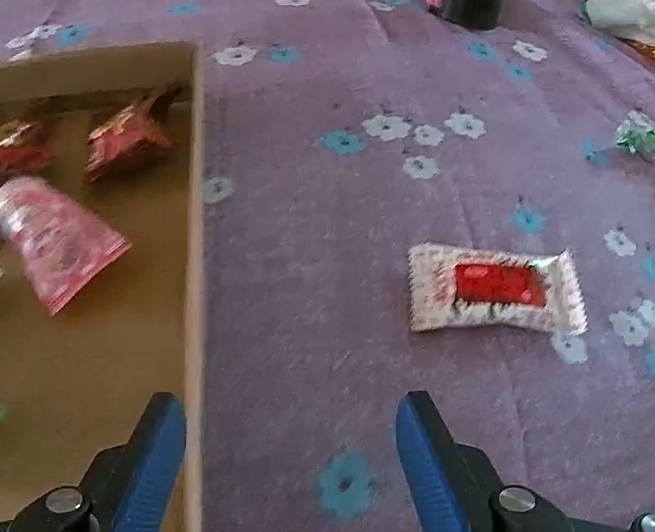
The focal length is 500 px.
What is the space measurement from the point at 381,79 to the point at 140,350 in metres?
0.222

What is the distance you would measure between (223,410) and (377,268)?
90 mm

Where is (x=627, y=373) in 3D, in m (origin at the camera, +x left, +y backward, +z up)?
(-0.138, -0.195, -0.048)

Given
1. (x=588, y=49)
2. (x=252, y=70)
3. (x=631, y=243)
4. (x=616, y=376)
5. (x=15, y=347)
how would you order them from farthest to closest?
(x=588, y=49), (x=252, y=70), (x=631, y=243), (x=616, y=376), (x=15, y=347)

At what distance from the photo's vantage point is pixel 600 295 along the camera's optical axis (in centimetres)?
22.0

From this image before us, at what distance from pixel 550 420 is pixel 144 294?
0.171 metres

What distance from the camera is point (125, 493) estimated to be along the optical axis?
0.247ft

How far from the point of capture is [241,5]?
13.88 inches

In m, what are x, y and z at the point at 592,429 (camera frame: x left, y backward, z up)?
(-0.110, -0.178, -0.066)

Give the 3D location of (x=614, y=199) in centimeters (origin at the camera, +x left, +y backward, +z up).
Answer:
(-17.3, -26.3, 4.0)

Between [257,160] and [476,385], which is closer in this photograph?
[476,385]

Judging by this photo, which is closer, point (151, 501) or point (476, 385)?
point (151, 501)

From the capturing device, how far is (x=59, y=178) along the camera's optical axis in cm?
22.2

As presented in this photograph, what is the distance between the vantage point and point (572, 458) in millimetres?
171

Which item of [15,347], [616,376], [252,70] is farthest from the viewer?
[252,70]

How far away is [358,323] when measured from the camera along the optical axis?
198 mm

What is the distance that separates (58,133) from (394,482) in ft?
0.789

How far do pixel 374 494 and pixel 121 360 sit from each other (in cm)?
10.4

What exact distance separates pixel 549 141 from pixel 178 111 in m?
0.223

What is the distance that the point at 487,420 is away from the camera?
0.586 ft

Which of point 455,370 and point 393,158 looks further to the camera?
point 393,158

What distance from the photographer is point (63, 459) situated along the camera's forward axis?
0.484 ft

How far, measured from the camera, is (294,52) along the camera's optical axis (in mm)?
311
